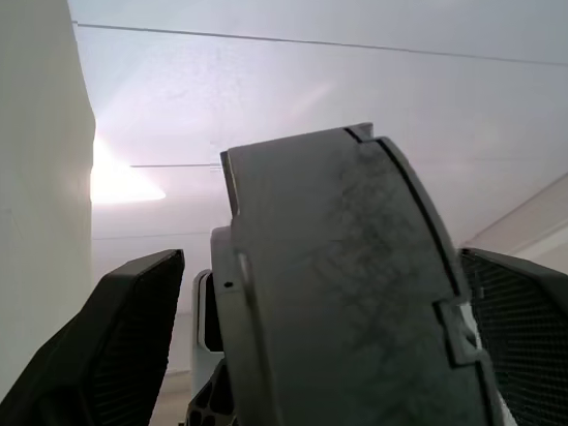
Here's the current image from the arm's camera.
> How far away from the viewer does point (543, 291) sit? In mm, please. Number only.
74
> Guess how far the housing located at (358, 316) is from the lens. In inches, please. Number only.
2.7
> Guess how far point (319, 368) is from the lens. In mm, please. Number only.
65
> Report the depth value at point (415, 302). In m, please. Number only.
0.074
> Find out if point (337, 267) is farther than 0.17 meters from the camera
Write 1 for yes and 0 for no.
0
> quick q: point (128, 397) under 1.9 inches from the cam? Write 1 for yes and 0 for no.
0
